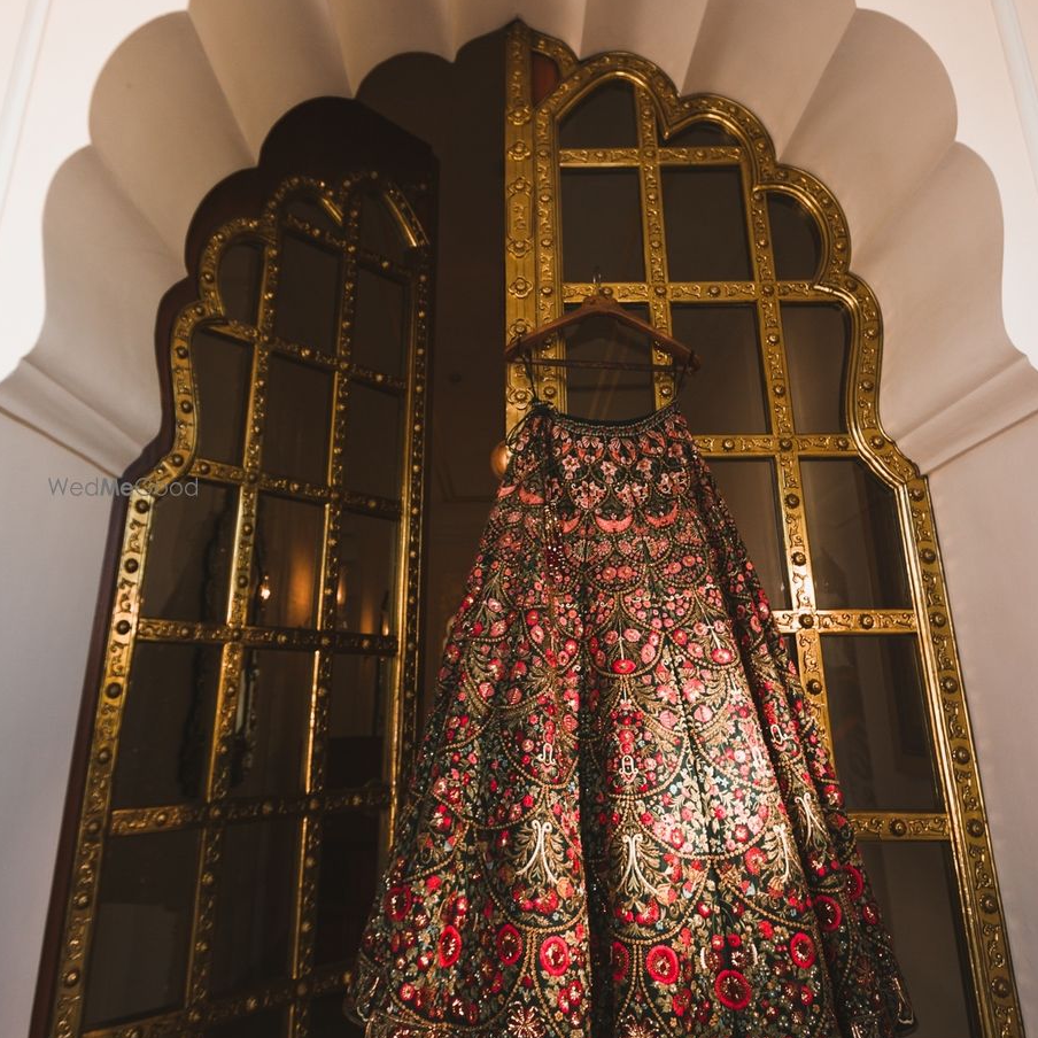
Query: Any idea how far point <389, 167> is from the embroidered lehenga skirt at <622, 833>?
Result: 1.68 meters
Query: What distance separates the wooden hanger at <602, 311> from point <626, 895>?
Result: 1.05 meters
Query: Which is the far one, the wooden hanger or point <389, 167>?
Result: point <389, 167>
Query: Quick check: how far is point <495, 594> from point <883, 660>?
Result: 0.76 meters
Query: I need to know which of the embroidered lehenga skirt and point <883, 660> is farther from the camera.
Result: point <883, 660>
Query: What's the distance from my viewpoint to point <626, 895>?
Result: 1.42 meters
